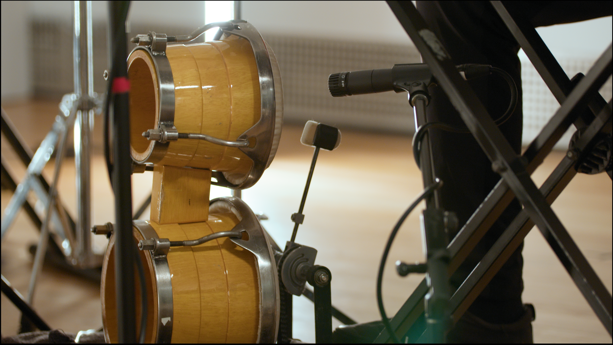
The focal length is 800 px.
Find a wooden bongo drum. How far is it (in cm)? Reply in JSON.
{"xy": [184, 156], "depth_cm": 85.3}
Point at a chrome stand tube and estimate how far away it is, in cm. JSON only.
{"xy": [50, 207], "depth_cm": 141.7}
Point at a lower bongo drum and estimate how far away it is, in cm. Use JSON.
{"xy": [203, 280], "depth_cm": 84.8}
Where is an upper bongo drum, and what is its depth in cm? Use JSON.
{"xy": [207, 104], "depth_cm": 83.9}
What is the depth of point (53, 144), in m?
1.514
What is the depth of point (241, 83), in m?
0.855
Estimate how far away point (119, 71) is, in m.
0.619
